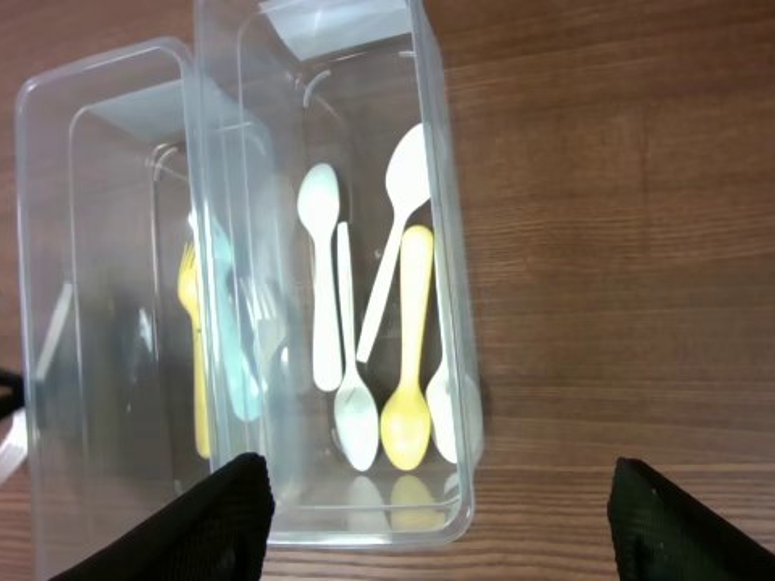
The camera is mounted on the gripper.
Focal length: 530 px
sideways alignment to the outermost spoon at [356, 412]: 2.3 inches left
closer to TCP (the white spoon at [320, 191]/the yellow spoon at [406, 426]): the yellow spoon
the outermost spoon at [356, 412] distance along gripper axis: 8.4 inches
planar fingertip move to the container at [173, 144]: 8.3 inches left and 0.2 inches up
tool tip to the container at [173, 144] along axis: 13.6 inches
